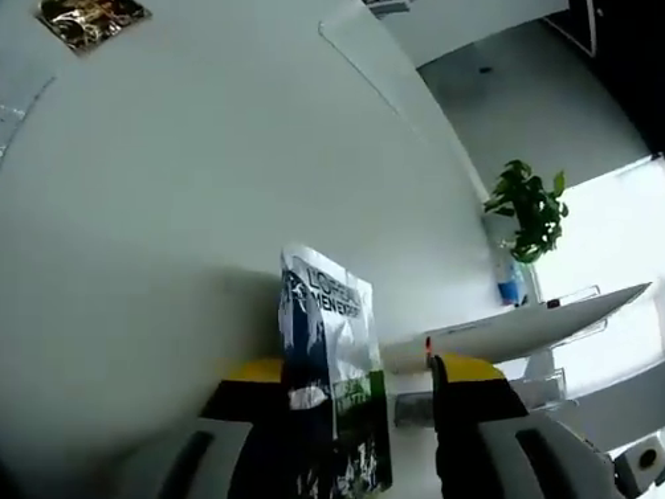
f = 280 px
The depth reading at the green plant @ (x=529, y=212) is 759 mm.
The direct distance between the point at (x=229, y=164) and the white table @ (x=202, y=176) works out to 20 mm.
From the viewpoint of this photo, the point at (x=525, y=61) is 2104 mm away.
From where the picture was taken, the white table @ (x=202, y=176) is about 122 mm away.
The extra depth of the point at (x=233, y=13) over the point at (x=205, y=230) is 44 mm.
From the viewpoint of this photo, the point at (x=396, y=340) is 213 mm away.
